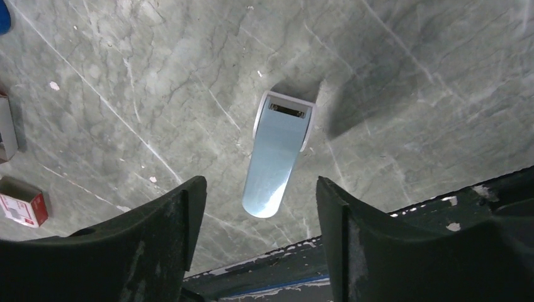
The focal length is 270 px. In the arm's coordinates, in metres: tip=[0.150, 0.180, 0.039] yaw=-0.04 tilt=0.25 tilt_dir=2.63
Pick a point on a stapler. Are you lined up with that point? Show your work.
Stapler: pixel (286, 113)
Spot straight below the gripper: (261, 184)
Offset right in the image ~ 0.010 m
Offset up in the image ~ 0.040 m
Image right, in the arm's axes = (cos(yaw), sin(yaw)) = (cos(-0.04), sin(-0.04)) = (0.999, -0.040)
Image up, in the arm's axes = (-sin(yaw), cos(yaw)) = (0.040, 0.999)
Move = offset right * image right + offset up * image up = 0.010 * (0.999, -0.040) + 0.040 * (0.040, 0.999) = (0.012, 0.040) m
Target = tip + move = (0.150, 0.180) + (0.012, 0.040) = (0.162, 0.220) m
Length of the move = sqrt(0.012**2 + 0.040**2) = 0.042 m
Lined up (within 0.02 m)? 0.042 >= 0.02, so no
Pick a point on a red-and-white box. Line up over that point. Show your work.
Red-and-white box: pixel (21, 196)
Spot straight below the gripper: (261, 184)
Offset right in the image ~ -0.266 m
Offset up in the image ~ -0.110 m
Image right, in the arm's axes = (cos(yaw), sin(yaw)) = (cos(-0.04), sin(-0.04)) = (0.999, -0.040)
Image up, in the arm's axes = (-sin(yaw), cos(yaw)) = (0.040, 0.999)
Move = offset right * image right + offset up * image up = -0.266 * (0.999, -0.040) + (-0.110) * (0.040, 0.999) = (-0.270, -0.099) m
Target = tip + move = (0.150, 0.180) + (-0.270, -0.099) = (-0.120, 0.081) m
Length of the move = sqrt((-0.270)**2 + (-0.099)**2) = 0.288 m
Already lined up (within 0.02 m)? 0.288 >= 0.02, so no
